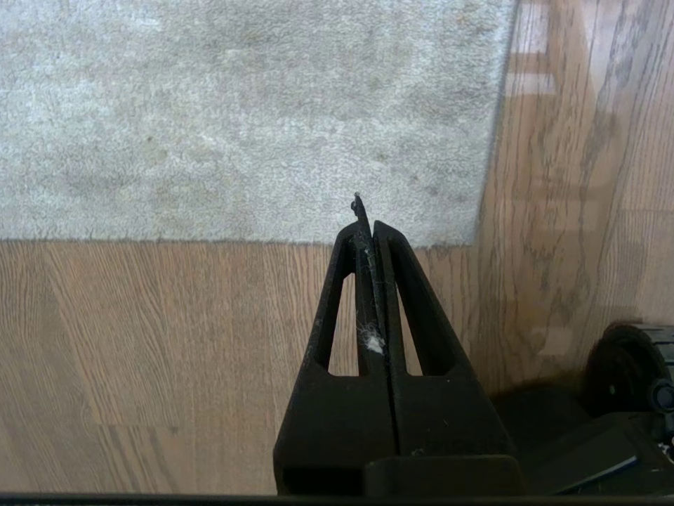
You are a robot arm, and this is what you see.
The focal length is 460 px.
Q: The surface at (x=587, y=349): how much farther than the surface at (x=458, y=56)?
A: Around 14.7 cm.
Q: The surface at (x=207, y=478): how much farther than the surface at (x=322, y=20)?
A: Around 26.8 cm.
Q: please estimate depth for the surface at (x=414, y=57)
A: Around 41.5 cm.
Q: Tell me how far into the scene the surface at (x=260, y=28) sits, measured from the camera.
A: Around 41.0 cm.
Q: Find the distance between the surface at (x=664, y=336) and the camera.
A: Around 46.4 cm.
